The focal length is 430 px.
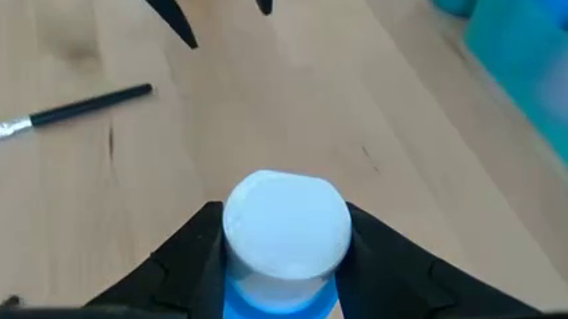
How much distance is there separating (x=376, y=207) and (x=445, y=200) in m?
0.05

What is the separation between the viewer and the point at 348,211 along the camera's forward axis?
9.8 cm

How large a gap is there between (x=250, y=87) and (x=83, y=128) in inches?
4.80

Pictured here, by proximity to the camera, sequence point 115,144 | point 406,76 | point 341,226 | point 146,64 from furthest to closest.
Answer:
1. point 406,76
2. point 146,64
3. point 115,144
4. point 341,226

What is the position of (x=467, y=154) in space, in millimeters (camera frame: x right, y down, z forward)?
(126, -4, 314)

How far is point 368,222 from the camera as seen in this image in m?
0.10

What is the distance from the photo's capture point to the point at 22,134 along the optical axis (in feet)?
0.89

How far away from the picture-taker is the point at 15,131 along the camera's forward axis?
0.889 ft

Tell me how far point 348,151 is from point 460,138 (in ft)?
0.28

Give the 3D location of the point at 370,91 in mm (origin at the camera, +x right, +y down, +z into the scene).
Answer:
(65, -52, 336)

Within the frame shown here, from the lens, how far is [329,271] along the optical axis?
88 millimetres

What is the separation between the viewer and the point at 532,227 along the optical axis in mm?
288

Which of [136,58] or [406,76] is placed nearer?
[136,58]

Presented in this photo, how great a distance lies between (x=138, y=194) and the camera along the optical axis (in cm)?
26.0

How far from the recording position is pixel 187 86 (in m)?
0.31

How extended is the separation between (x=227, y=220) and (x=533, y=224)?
10.33 inches

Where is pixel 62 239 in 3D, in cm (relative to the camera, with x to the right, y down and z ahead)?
(-12.6, 4.6, 23.7)

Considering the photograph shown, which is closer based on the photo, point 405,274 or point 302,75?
point 405,274

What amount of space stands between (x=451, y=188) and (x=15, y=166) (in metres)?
0.28

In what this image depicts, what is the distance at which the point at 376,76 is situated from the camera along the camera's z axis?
1.137 ft

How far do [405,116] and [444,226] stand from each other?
0.09 meters

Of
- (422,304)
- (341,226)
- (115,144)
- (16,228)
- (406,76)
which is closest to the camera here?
(422,304)

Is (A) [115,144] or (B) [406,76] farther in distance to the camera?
(B) [406,76]
